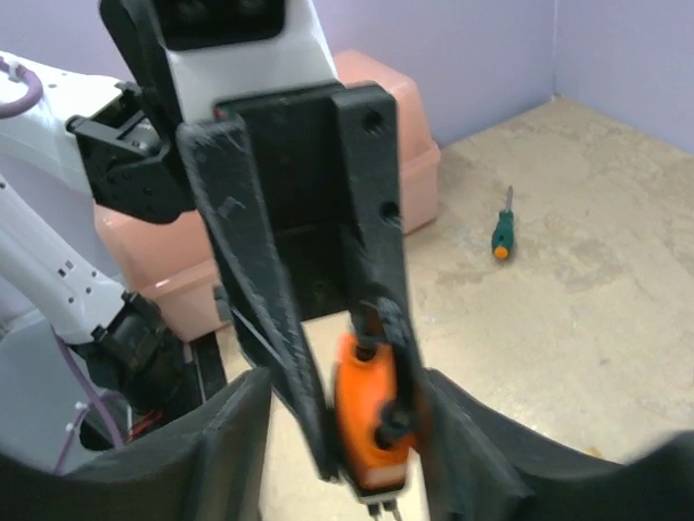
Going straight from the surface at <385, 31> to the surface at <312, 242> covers 64.4 centimeters.
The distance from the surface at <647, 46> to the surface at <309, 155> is 72.3 centimeters.
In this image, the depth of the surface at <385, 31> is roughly 74.8 centimeters.
